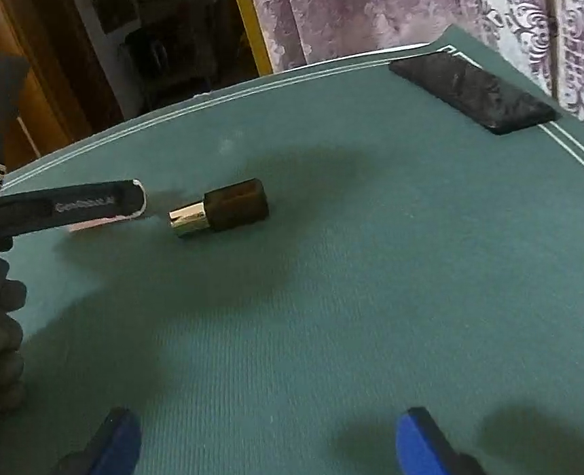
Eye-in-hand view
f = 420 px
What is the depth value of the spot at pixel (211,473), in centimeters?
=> 14.2 cm
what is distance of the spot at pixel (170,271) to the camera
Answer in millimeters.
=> 239 mm
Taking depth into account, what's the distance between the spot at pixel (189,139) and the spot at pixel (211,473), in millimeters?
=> 298 mm
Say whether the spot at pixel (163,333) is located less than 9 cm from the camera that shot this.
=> No
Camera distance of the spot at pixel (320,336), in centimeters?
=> 18.3 cm
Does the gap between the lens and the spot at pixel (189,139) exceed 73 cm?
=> No
